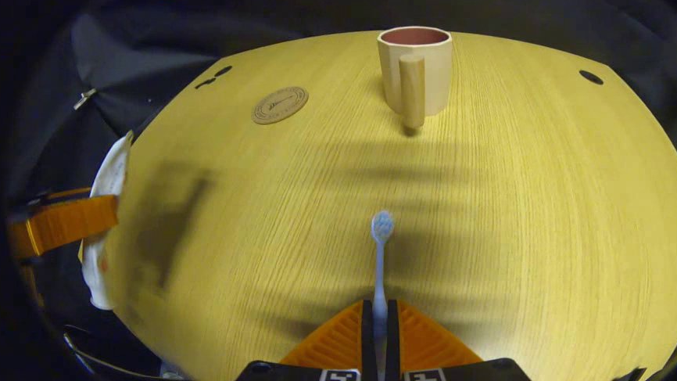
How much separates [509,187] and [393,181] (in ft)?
0.36

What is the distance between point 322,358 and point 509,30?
2.107ft

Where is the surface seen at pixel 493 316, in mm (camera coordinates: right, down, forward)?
(109, 106, 136)

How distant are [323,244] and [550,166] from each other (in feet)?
0.79

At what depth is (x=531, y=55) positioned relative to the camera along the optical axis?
1.008 feet

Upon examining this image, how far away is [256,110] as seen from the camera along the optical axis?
369 millimetres

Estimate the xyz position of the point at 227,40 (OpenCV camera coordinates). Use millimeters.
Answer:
(-342, -484, 550)

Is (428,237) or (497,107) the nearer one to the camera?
(428,237)

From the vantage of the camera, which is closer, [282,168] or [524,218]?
[524,218]

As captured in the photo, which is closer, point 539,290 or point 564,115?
point 539,290

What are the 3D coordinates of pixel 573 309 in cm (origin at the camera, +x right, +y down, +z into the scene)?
(18.1, 11.0, 11.0)

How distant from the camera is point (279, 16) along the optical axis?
473 millimetres

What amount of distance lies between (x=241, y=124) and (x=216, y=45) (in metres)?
0.51

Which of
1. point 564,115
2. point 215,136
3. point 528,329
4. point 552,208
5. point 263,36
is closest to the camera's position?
point 528,329

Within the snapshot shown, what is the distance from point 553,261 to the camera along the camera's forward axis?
140 mm

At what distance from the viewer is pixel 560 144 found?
0.20m

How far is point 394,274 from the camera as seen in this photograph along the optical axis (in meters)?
0.18

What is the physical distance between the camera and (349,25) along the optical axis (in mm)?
471

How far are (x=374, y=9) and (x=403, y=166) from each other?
450 millimetres

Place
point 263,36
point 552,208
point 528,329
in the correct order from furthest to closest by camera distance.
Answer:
point 263,36
point 552,208
point 528,329

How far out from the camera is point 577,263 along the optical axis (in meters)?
0.13

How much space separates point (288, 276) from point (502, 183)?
214 mm

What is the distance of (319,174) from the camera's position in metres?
0.26
